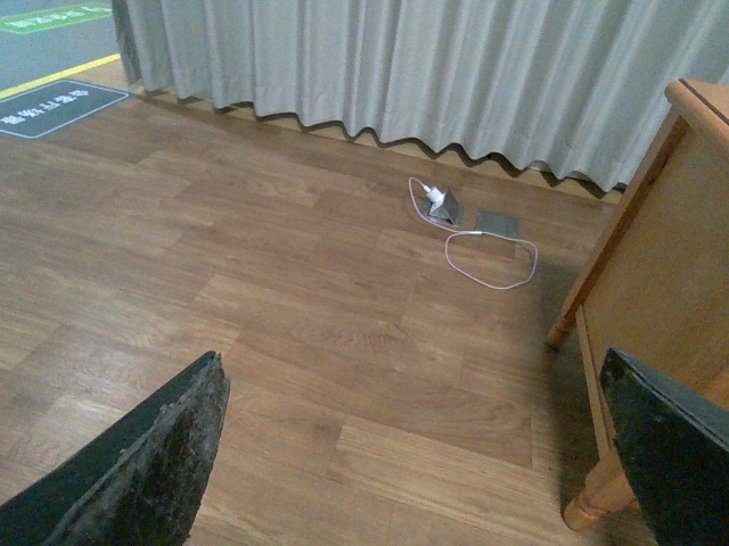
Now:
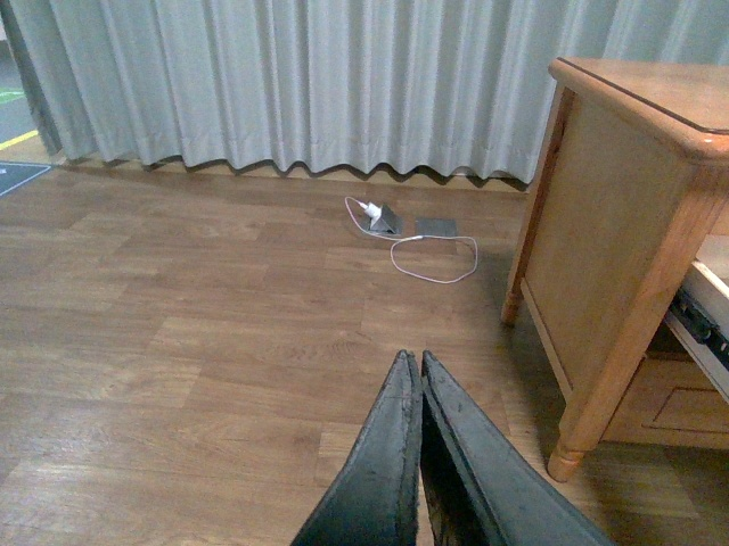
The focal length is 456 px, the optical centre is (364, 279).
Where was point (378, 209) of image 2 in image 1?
[441, 195]
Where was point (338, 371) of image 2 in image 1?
[371, 363]
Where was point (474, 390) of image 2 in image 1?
[504, 412]
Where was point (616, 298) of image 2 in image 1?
[684, 376]
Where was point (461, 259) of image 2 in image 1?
[518, 265]
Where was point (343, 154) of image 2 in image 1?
[415, 127]
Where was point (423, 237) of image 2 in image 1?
[482, 233]
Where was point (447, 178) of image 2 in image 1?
[520, 170]
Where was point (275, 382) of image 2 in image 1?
[306, 362]
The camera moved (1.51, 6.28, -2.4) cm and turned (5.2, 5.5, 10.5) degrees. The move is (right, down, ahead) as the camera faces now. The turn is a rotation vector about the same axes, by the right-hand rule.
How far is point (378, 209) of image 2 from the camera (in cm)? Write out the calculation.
Match in image 1: (441, 195)
Lens distortion: small
Without the rotation = (441, 195) rotated by (-5.2, -5.5, -10.5) degrees = (384, 229)
Shift in y = 229 − 209 = 20 px
Pixels from centre = 229 − 279 = -50 px
Depth = (focal length × move down − pixels from centre × move ahead) ÷ shift = (456 × 6.28 − (-50) × (-2.4)) ÷ 20 = (2863.68 − 120) ÷ 20 = 2743.68 ÷ 20 = 137.2 cm
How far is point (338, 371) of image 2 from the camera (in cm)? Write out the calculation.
Match in image 1: (371, 363)
Lens distortion: small
Without the rotation = (371, 363) rotated by (-5.2, -5.5, -10.5) degrees = (346, 408)
Shift in y = 408 − 371 = 37 px
Pixels from centre = 408 − 279 = 129 px
Depth = (focal length × move down − pixels from centre × move ahead) ÷ shift = (456 × 6.28 − 129 × (-2.4)) ÷ 37 = (2863.68 − (-309.6)) ÷ 37 = 3173.28 ÷ 37 = 85.8 cm
